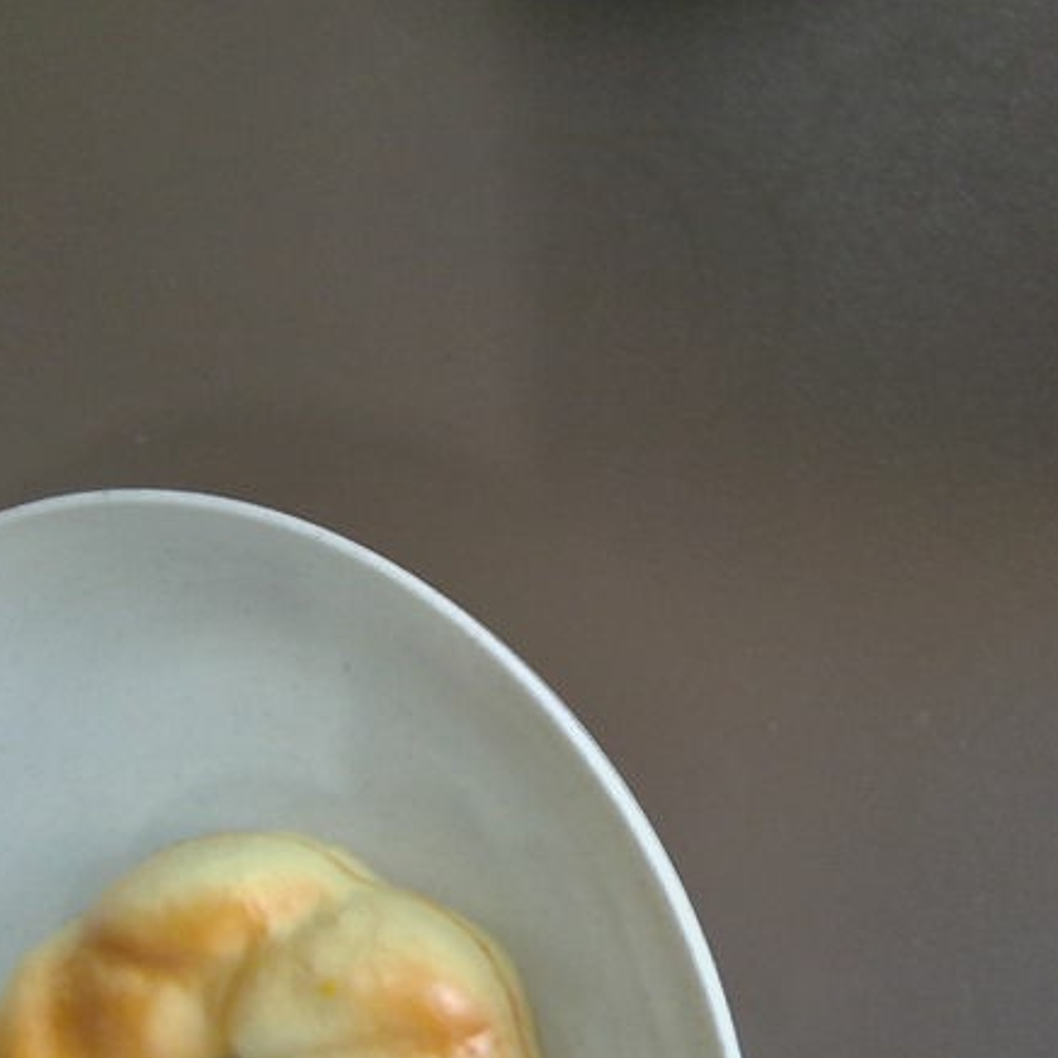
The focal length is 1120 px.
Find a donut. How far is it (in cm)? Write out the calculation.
Position in the image: (253, 950)
Opposite edges: (1, 997), (522, 997)
Size in pixels = 522 − 1 = 521 px
Real size ≈ 8.2 cm
Distance = focal length × real size / size in pixels = 1120 × 8.2 / 521 = 17.6 cm
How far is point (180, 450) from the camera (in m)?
0.199
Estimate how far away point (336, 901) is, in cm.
16.7
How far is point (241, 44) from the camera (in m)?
0.199
